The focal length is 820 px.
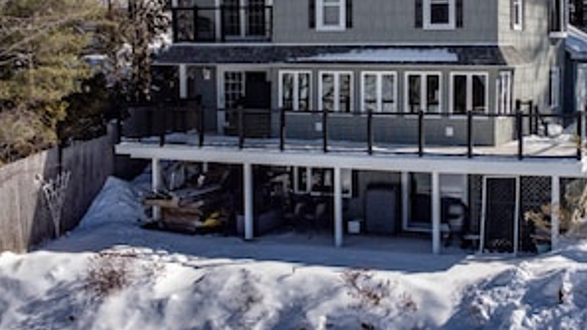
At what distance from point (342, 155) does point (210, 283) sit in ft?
13.0

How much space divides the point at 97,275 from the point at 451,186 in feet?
25.4

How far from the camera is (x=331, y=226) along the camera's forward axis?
66.1ft

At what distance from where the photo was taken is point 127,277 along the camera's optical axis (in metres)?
16.8

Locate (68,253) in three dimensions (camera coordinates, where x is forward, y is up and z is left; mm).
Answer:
(18513, -1846, 4694)

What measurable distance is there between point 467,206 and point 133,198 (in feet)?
28.2

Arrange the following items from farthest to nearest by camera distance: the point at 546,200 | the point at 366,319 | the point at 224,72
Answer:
the point at 224,72 > the point at 546,200 > the point at 366,319

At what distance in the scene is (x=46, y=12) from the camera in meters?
19.2

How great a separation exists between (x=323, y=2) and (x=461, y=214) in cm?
636

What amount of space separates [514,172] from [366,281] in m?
3.86

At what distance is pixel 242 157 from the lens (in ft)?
62.5

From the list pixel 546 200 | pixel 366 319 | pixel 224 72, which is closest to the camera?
pixel 366 319

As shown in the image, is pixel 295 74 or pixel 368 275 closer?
pixel 368 275

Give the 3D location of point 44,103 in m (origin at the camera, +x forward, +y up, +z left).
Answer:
(19.97, 1.45, 5.67)

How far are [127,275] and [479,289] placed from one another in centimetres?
686

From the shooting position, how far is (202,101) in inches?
886

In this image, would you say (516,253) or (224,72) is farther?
(224,72)

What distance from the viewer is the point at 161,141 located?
2019 cm

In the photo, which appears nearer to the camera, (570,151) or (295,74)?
(570,151)

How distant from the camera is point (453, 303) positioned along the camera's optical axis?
1484 cm

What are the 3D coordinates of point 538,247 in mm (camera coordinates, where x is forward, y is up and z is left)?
(16999, -1780, -5178)

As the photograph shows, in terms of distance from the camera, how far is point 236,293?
52.5 ft

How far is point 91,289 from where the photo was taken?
1679 cm
